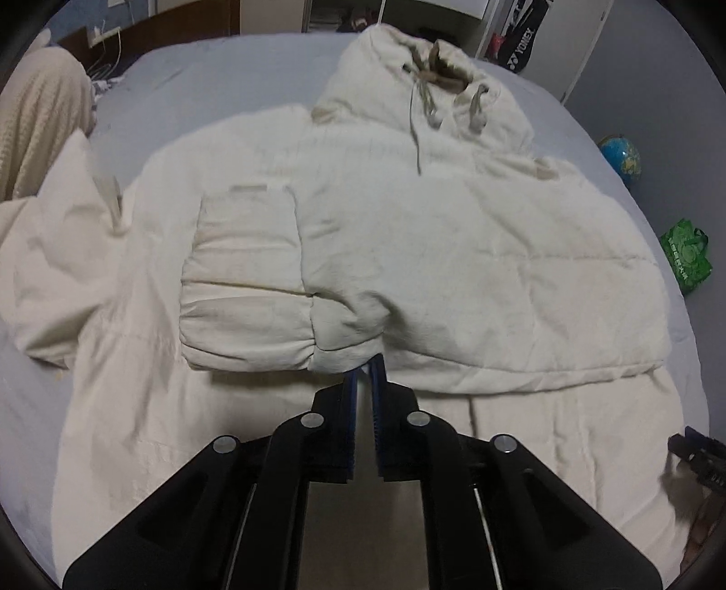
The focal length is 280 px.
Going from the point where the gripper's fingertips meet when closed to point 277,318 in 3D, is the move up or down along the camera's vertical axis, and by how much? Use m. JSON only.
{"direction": "up", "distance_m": 0.027}

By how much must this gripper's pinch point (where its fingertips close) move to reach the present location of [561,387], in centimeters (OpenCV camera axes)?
(12.7, 2.3, 0.9)

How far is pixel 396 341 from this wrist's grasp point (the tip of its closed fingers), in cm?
2.8

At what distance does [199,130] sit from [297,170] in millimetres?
123

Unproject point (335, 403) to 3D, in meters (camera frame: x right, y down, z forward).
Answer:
(-0.009, 0.035, 0.087)

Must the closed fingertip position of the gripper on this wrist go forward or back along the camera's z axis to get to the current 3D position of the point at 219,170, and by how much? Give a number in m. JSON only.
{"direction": "forward", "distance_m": 0.041}

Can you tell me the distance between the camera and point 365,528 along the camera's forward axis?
0.087 metres

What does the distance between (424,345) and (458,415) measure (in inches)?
1.94

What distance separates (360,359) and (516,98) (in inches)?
28.94

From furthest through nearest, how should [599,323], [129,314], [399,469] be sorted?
[599,323]
[129,314]
[399,469]

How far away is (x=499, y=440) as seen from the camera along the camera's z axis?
64 millimetres

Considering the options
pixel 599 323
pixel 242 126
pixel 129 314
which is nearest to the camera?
pixel 129 314

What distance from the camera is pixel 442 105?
0.223m

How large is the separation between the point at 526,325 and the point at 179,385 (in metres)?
0.188

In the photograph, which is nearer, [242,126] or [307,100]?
[242,126]

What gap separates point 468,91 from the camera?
0.217m

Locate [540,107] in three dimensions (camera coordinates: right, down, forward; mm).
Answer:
(466, -499, 497)

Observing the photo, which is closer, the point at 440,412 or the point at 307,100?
the point at 440,412

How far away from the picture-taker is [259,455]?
0.067 meters

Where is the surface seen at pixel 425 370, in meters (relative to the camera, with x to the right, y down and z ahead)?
(0.028, 0.033, 0.121)

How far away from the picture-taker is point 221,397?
11.0cm

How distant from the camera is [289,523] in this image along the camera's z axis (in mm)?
41

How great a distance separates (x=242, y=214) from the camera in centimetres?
10.8

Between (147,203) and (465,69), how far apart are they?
360 mm

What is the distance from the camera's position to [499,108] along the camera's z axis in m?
0.221

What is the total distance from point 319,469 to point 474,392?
0.309 feet

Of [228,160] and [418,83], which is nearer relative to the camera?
[228,160]
